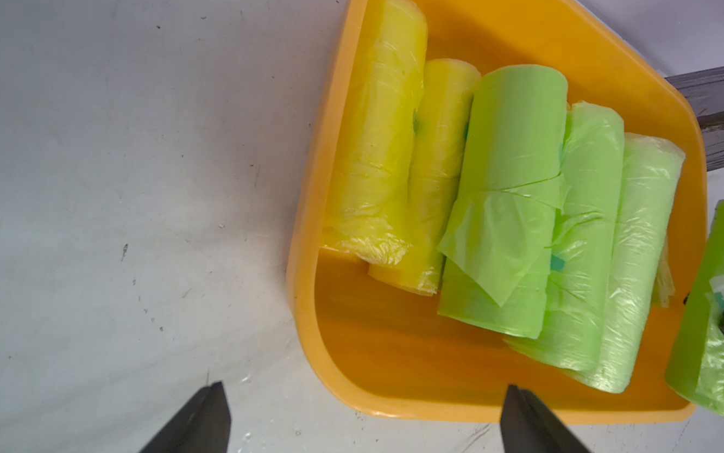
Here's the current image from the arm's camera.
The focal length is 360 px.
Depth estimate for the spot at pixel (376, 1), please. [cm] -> about 18.7 cm
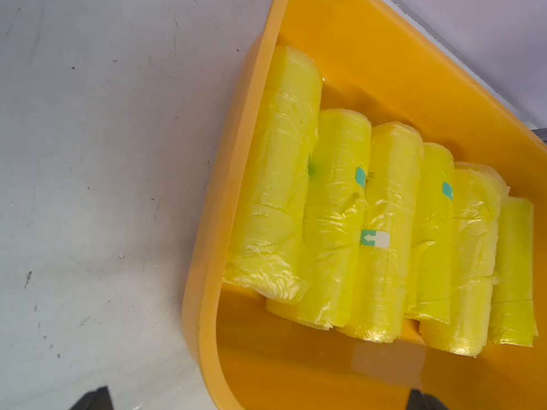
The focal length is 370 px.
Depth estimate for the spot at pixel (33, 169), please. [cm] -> about 18.6 cm
